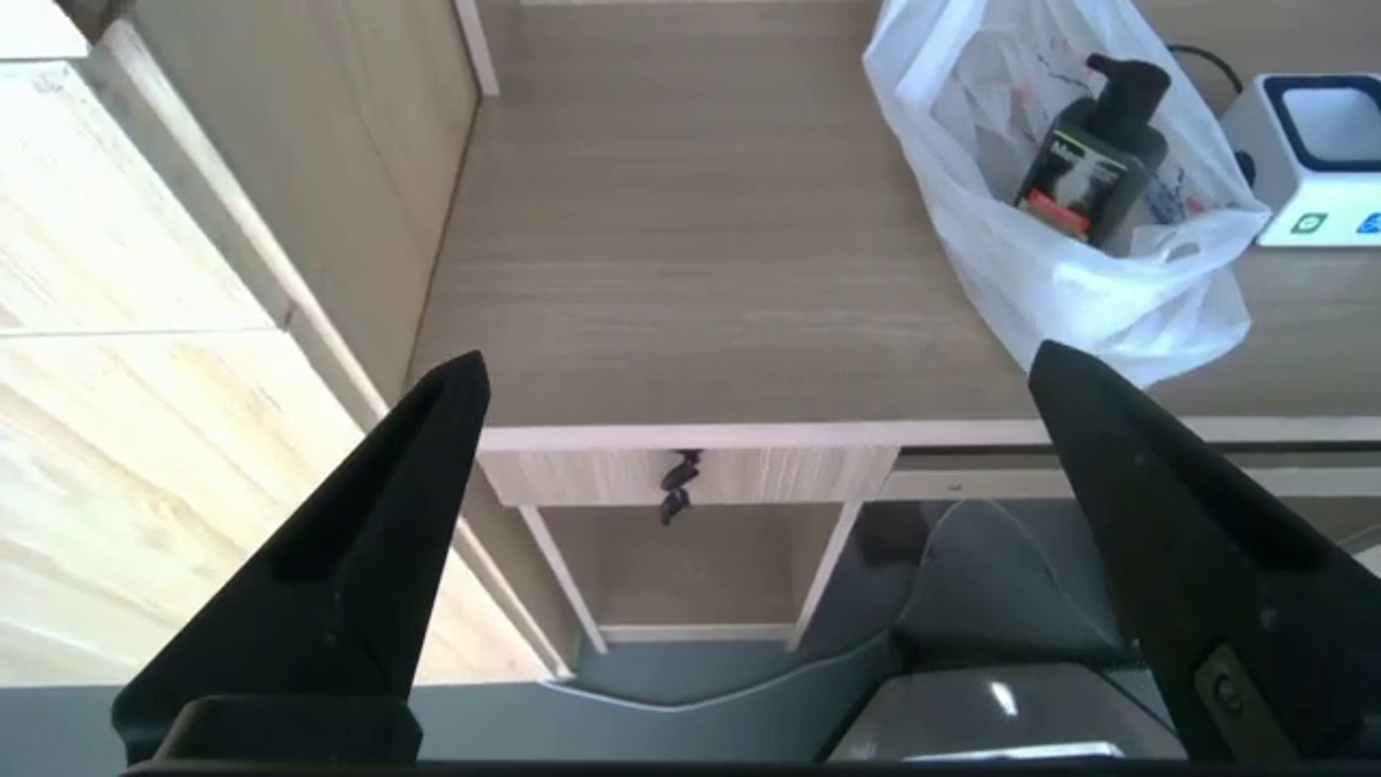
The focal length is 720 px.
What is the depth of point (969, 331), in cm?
46.6
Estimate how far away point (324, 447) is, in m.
0.421
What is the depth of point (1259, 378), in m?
0.445
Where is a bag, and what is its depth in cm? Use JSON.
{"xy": [976, 67], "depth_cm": 58.3}
